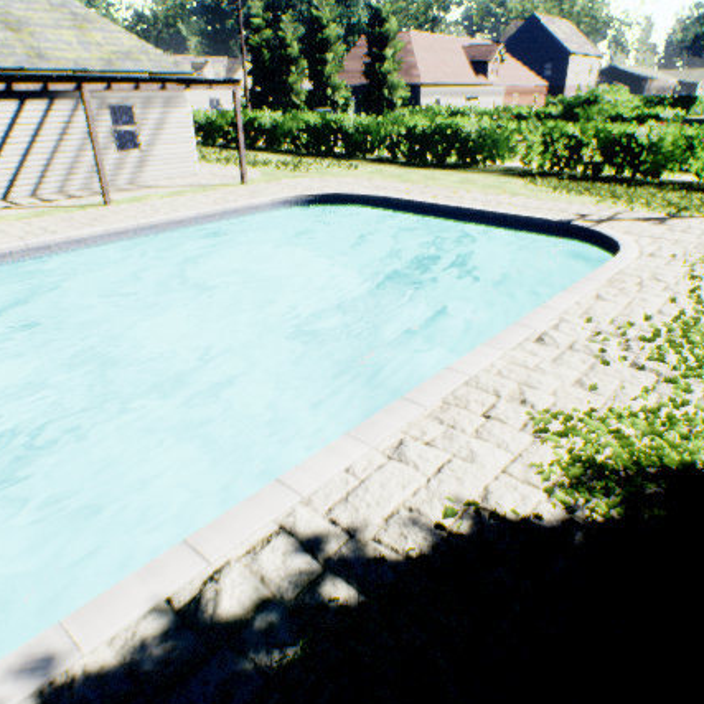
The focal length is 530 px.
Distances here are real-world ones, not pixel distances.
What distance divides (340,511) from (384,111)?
4408cm

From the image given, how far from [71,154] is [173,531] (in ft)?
47.7

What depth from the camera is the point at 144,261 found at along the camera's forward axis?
13256mm

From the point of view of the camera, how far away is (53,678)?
9.29ft

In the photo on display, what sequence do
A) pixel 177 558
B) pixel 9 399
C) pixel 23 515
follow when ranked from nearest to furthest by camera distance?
pixel 177 558 → pixel 23 515 → pixel 9 399

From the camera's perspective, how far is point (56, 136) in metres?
16.4

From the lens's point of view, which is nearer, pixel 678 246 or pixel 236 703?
pixel 236 703

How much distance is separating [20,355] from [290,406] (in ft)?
20.8

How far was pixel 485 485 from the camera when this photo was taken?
13.7 feet

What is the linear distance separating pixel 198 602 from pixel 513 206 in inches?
531

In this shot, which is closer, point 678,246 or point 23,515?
point 23,515

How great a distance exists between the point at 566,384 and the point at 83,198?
15505 mm

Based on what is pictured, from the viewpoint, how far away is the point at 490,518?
3.83m

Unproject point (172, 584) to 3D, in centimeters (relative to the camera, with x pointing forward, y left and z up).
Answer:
(332, 112, -146)

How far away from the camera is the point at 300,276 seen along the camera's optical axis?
17.3m

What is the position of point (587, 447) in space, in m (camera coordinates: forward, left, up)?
(4.55, -2.06, -0.83)

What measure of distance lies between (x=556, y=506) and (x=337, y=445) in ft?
6.00

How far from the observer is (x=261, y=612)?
317 cm

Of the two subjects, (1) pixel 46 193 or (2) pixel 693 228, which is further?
(1) pixel 46 193

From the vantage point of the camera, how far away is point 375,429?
15.8 ft

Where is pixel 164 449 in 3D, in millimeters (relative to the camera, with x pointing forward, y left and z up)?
(8836, 3120, -1621)

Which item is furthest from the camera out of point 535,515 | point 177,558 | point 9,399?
point 9,399

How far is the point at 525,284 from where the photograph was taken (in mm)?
13769
